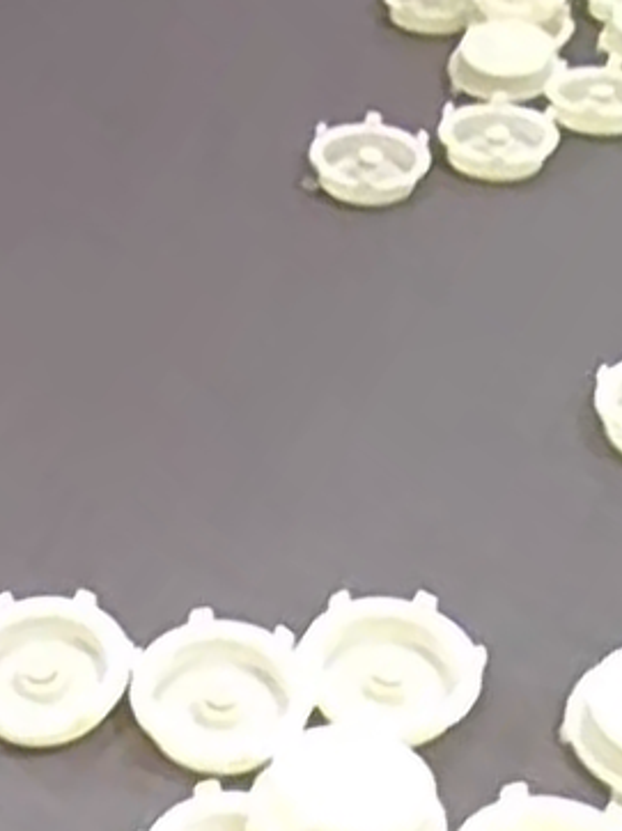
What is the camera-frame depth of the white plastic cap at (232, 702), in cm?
51.0
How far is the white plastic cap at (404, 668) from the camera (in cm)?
51.8
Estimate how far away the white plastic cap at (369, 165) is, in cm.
76.4
